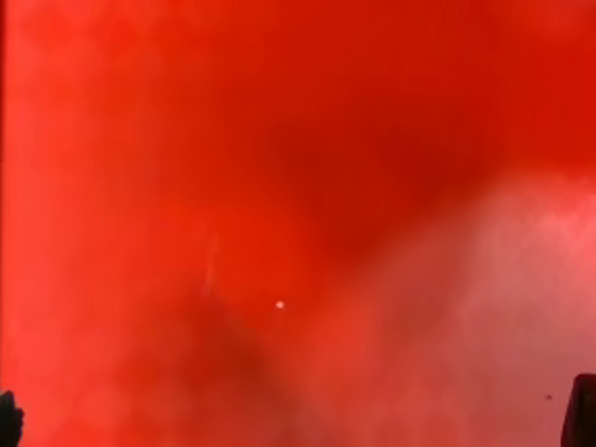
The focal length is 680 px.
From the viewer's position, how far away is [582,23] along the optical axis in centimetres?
23.7

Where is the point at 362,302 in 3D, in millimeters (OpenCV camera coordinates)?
(20, 24, 215)

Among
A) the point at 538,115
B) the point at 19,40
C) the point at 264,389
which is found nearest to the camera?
the point at 19,40

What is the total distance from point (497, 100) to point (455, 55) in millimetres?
22

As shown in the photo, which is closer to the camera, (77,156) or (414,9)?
(77,156)

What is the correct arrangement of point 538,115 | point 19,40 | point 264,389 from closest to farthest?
point 19,40, point 264,389, point 538,115

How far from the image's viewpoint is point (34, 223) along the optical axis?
183 millimetres

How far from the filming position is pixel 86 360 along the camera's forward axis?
0.189 metres

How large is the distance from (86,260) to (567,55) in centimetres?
17.6

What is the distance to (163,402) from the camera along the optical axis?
0.196m

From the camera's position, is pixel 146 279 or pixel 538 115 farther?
pixel 538 115

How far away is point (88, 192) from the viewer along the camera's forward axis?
0.188 meters

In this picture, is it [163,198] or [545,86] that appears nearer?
[163,198]

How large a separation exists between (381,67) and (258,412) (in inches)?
4.45

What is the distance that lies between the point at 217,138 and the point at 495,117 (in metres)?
0.096

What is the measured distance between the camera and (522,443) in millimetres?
235

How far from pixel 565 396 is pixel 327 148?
0.401ft

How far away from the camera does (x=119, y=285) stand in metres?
0.191

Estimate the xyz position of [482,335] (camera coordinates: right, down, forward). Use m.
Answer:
(0.061, 0.037, 0.228)

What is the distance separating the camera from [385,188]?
21.5cm

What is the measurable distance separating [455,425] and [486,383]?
17 mm

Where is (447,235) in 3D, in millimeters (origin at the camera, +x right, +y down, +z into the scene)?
(49, 4, 223)

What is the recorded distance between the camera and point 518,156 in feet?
0.756
